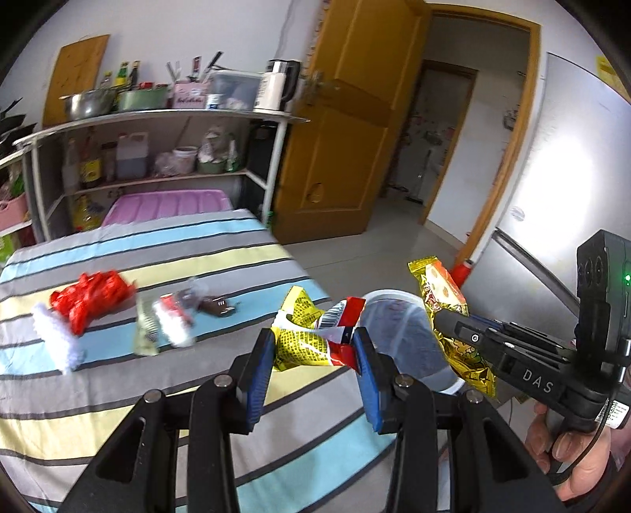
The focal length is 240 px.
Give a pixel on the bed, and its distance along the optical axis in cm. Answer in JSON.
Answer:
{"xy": [129, 379], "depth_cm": 17.1}

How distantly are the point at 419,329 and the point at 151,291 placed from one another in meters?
0.505

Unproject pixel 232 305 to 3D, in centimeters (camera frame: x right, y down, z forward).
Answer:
(-9.4, 4.1, 27.3)

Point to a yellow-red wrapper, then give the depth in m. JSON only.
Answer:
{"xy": [311, 335], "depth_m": 0.117}

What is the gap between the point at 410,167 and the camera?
3105mm

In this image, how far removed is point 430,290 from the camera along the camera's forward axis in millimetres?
172

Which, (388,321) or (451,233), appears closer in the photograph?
(388,321)

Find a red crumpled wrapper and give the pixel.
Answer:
(93,297)

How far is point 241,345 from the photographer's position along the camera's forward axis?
248 mm

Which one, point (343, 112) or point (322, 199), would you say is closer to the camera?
point (343, 112)

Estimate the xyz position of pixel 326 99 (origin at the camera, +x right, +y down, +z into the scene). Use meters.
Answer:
(0.070, -0.826, 0.955)

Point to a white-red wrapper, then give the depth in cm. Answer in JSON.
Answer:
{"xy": [174, 315], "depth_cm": 22.4}

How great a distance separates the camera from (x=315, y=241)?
60.53 inches

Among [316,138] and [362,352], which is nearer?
[362,352]

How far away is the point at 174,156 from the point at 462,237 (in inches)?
100.84

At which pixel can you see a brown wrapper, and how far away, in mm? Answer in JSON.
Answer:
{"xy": [216, 307], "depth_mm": 266}

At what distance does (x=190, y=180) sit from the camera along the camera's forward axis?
1.044 m

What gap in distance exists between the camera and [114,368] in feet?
0.561

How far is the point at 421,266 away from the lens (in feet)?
0.598

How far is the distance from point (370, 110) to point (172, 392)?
147.7 centimetres

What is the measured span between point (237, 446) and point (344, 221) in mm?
1543

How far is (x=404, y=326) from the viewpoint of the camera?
497 millimetres
